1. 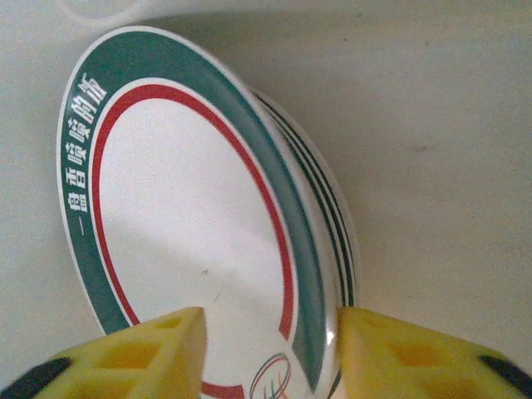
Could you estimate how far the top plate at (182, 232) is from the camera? approx. 151 millimeters
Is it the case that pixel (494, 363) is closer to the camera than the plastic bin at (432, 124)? yes
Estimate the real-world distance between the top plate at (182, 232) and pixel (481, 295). approx. 121 millimeters
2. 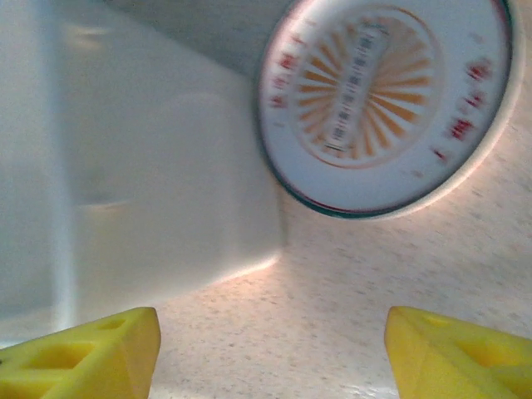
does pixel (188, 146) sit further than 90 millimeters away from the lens yes
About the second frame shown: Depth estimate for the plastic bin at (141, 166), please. approx. 179 millimeters
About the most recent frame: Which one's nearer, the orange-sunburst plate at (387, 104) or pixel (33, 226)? the orange-sunburst plate at (387, 104)
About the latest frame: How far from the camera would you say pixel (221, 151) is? approx. 243 millimeters
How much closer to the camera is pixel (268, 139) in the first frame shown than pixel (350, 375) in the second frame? 148 millimeters
